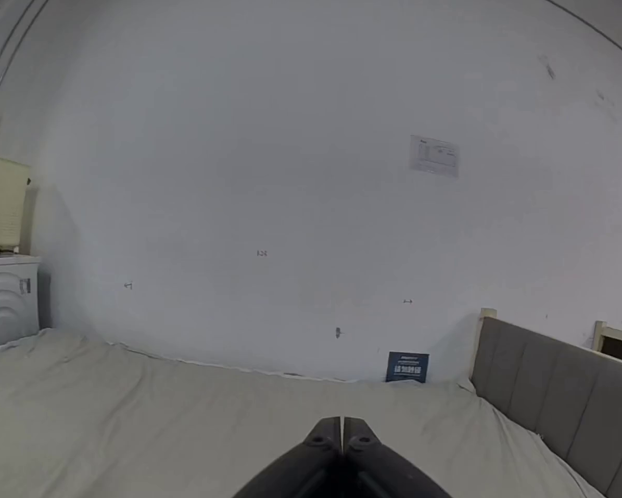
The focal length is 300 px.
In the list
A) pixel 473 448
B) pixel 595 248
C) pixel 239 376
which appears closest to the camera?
pixel 473 448

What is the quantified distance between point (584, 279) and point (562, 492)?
127.4cm

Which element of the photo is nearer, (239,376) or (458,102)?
(239,376)

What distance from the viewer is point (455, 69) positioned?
119.6cm

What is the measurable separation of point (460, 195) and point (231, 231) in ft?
3.189

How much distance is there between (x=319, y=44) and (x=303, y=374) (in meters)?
1.507

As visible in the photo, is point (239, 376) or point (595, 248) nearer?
point (239, 376)

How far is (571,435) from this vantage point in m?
0.393

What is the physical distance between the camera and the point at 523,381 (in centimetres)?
65.3

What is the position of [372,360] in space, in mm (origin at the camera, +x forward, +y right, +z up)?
(1129, 247, -455)

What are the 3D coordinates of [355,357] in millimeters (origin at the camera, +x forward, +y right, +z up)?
(1134, 176, -437)

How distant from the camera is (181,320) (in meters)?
1.184

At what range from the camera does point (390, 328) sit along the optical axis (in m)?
1.136

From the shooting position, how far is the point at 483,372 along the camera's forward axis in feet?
2.963

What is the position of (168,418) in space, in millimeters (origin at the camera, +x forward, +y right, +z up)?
(620, -380, -411)

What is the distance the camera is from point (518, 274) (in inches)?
43.96

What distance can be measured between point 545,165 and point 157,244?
6.177 feet

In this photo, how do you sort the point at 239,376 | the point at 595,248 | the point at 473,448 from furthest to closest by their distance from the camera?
1. the point at 595,248
2. the point at 239,376
3. the point at 473,448

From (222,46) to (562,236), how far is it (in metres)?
1.940

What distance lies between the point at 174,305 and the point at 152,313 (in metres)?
0.129

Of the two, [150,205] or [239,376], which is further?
[150,205]

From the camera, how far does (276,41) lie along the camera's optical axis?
1.242m

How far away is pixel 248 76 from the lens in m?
1.237
